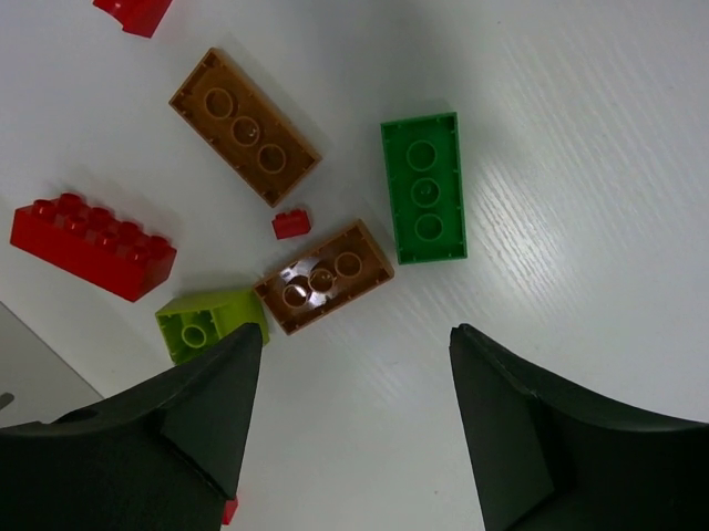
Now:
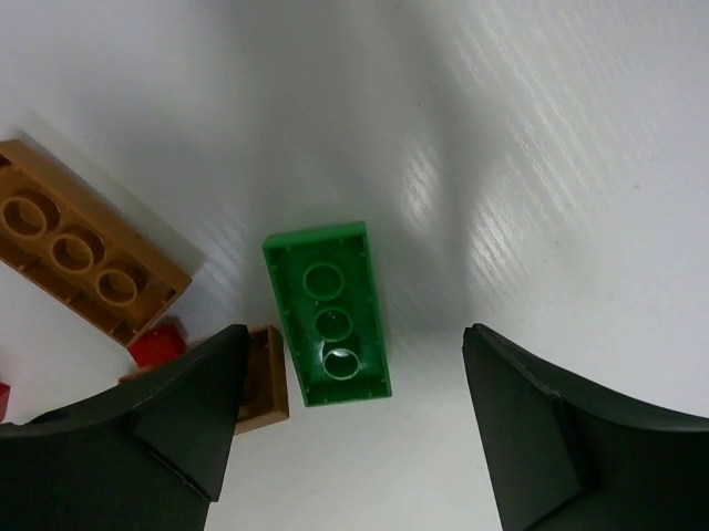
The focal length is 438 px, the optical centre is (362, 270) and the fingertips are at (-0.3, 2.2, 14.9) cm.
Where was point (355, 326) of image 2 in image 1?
[442, 195]
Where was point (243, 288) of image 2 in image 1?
[359, 167]
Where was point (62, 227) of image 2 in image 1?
[242, 110]
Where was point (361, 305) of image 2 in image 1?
[448, 178]
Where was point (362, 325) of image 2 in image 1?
[448, 194]
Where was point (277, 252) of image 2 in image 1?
[390, 129]
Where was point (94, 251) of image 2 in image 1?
[260, 130]
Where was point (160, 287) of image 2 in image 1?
[302, 157]
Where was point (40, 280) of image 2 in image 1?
[221, 150]
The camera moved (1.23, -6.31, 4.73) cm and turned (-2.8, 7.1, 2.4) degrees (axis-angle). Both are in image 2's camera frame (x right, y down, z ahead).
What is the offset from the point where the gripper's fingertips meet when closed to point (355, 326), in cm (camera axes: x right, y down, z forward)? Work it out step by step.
In image 1: (442, 195)
Lens distortion: small
Corrected for the turn = (442, 195) rotated by (2.8, -7.1, -2.4) degrees = (384, 172)
Disparity in y = 172 - 326 = -154 px
Pixels from centre = 172 - 270 = -98 px
Depth = (focal length * move down - pixels from centre * move ahead) / disparity = (438 * (-6.31) - (-98) * 4.73) / (-154) = (-2763.78 - (-463.54)) / (-154) = -2300.24 / (-154) = 14.9 cm
Right of the camera = (x - centre x) * depth / focal length = (355 - 362) * 14.9 / 438 = -0.2 cm
Down from the camera = (y - centre y) * depth / focal length = (326 - 270) * 14.9 / 438 = 1.9 cm
From the fingertips = (right, down, depth) - fingertips = (-0.2, 1.9, 14.9) - (-0.3, 2.2, 14.9) = (0.1, -0.3, 0.0) cm
Between the fingers? yes
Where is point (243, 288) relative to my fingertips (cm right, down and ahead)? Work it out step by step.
In image 1: (359, 167)
Lens distortion: small
Corrected for the turn = (359, 167) rotated by (2.8, -7.1, -2.4) degrees = (299, 144)
Disparity in y = 144 - 288 = -144 px
Pixels from centre = 144 - 270 = -126 px
Depth = (focal length * move down - pixels from centre * move ahead) / disparity = (438 * (-6.31) - (-126) * 4.73) / (-144) = (-2763.78 - (-595.98)) / (-144) = -2167.8 / (-144) = 15.1 cm
Right of the camera = (x - centre x) * depth / focal length = (243 - 362) * 15.1 / 438 = -4.1 cm
Down from the camera = (y - centre y) * depth / focal length = (288 - 270) * 15.1 / 438 = 0.6 cm
From the fingertips = (right, down, depth) - fingertips = (-4.1, 0.6, 15.1) - (-0.3, 2.2, 14.9) = (-3.8, -1.6, 0.2) cm
Between the fingers? maybe
